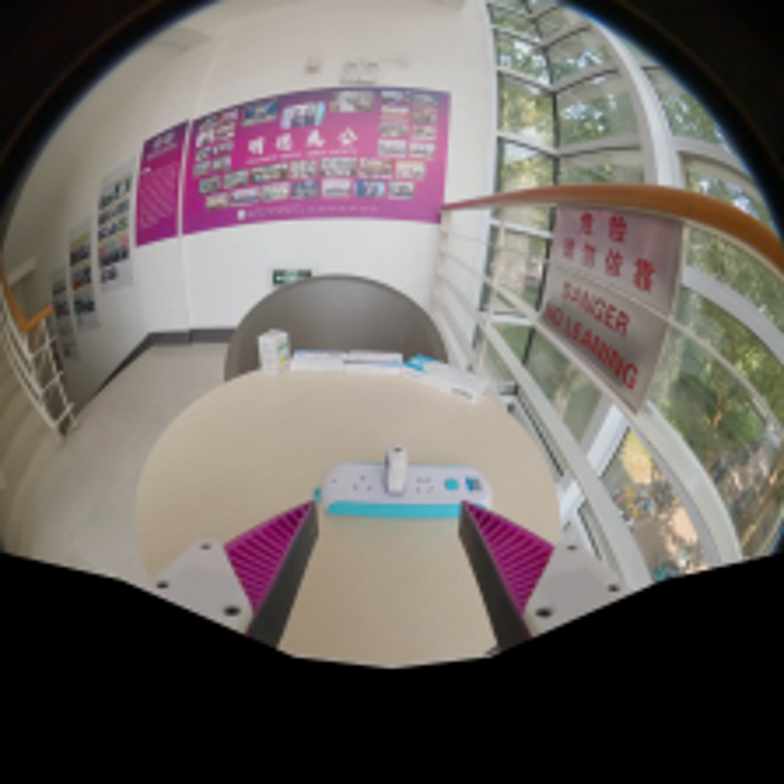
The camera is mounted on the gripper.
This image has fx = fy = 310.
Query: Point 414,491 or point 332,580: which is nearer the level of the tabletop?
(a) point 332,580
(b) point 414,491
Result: (a)
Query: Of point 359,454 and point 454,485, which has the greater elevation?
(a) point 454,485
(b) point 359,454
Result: (a)
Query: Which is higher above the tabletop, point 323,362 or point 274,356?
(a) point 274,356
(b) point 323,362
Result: (a)
